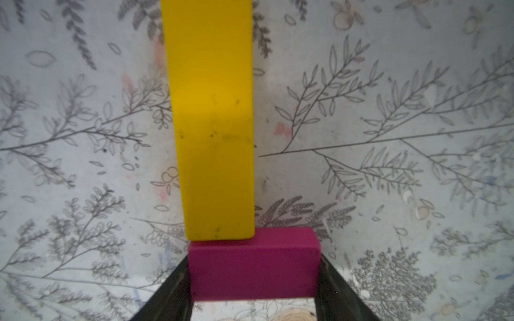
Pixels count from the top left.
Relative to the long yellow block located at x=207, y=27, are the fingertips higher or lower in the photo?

lower

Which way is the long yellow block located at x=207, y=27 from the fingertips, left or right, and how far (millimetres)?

left by 16 mm

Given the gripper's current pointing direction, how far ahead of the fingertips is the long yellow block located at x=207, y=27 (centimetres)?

around 0.9 cm

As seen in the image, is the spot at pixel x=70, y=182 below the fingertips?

no

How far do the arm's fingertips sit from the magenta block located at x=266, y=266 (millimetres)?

around 15 mm

